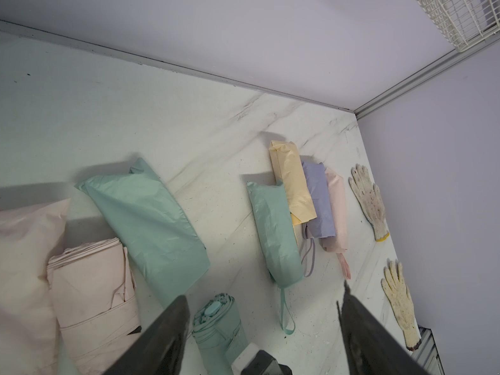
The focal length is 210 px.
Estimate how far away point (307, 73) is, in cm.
52.1
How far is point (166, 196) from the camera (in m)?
0.305
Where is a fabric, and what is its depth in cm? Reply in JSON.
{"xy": [144, 215], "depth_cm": 28.5}
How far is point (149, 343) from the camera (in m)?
0.067
